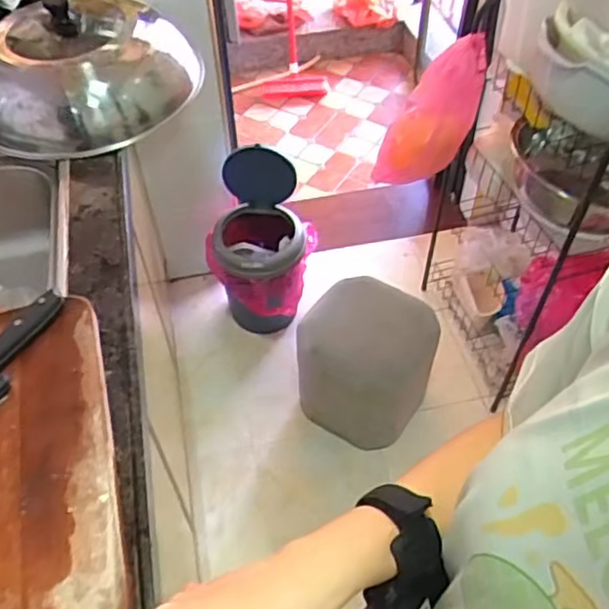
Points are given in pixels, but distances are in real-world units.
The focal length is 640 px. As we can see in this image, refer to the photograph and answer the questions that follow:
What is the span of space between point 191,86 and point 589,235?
80.5 cm

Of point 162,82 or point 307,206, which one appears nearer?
point 162,82

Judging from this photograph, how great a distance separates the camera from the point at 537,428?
0.996 ft

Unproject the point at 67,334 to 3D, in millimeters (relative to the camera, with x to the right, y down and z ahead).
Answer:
(-277, 36, 752)

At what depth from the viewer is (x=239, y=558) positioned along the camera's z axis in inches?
54.52

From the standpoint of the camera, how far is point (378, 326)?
4.668ft

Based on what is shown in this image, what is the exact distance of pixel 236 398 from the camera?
161.5 cm

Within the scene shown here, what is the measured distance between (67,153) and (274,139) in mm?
1791

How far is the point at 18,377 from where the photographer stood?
0.70 m

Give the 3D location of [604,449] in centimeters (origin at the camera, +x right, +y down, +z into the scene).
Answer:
(12.5, 6.0, 26.7)

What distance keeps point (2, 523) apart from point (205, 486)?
0.89m

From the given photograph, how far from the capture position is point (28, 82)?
1.01m

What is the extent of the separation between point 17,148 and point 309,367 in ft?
2.33

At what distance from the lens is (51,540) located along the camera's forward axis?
59.8 cm

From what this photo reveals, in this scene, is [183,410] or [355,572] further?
[183,410]

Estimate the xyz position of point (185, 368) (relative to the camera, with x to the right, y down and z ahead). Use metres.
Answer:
(-0.333, 0.179, 1.804)

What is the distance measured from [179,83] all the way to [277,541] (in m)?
0.98

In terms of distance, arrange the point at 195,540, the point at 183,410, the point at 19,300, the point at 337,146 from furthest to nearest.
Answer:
the point at 337,146 > the point at 183,410 > the point at 195,540 > the point at 19,300

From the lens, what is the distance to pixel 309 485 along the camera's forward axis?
1531 mm

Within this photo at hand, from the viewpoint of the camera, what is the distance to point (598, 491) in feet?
0.86

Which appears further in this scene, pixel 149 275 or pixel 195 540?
pixel 149 275

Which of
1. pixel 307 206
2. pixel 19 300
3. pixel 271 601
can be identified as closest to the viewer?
pixel 271 601

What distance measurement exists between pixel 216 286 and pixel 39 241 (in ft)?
2.65
